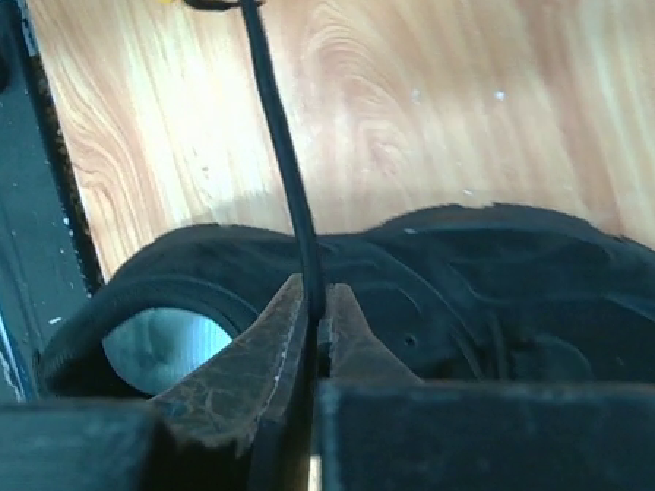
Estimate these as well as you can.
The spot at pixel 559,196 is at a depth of 286 mm.
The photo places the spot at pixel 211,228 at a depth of 316 mm.
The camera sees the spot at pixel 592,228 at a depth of 272 mm.
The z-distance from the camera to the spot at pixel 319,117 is 316 mm.
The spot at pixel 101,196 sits 357 mm from the camera.
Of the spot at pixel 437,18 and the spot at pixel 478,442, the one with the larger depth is the spot at pixel 437,18.
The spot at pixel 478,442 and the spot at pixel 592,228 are 263 mm apart.
